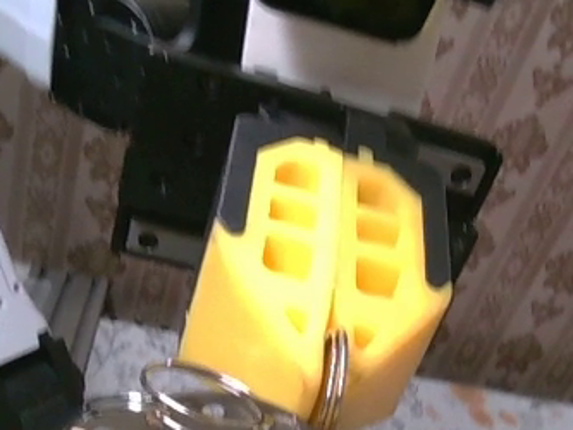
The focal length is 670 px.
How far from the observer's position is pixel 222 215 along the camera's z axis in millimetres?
133

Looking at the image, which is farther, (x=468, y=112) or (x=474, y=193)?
(x=468, y=112)

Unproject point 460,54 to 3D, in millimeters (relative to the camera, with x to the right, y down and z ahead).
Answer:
(178, -163, 703)

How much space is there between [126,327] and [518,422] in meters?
0.478

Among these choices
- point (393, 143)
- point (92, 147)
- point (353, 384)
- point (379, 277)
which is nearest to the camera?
point (353, 384)

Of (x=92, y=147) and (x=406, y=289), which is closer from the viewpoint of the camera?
(x=406, y=289)

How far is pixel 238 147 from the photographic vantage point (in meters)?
0.149

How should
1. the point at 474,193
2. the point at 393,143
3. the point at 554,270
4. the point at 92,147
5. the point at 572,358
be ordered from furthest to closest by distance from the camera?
the point at 572,358 > the point at 554,270 > the point at 92,147 > the point at 474,193 > the point at 393,143

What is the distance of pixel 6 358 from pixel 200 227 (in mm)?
301

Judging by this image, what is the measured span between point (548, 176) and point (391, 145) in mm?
668

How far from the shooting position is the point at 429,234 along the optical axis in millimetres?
147

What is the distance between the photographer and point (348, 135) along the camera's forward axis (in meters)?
0.164

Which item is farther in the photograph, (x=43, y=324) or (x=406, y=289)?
(x=43, y=324)

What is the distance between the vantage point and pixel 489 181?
0.196 metres

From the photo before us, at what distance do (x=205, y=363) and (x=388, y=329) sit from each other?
0.037 metres

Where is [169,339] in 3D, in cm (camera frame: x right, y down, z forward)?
(-12.9, 13.9, 73.7)

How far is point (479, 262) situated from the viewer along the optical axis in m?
0.826

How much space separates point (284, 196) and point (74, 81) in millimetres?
182

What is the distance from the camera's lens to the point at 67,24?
288 mm

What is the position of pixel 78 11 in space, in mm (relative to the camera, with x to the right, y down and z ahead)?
(-86, -83, 284)

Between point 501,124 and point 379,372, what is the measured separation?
67.0 cm

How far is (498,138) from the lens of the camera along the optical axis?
750 millimetres

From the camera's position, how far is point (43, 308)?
2.366 feet
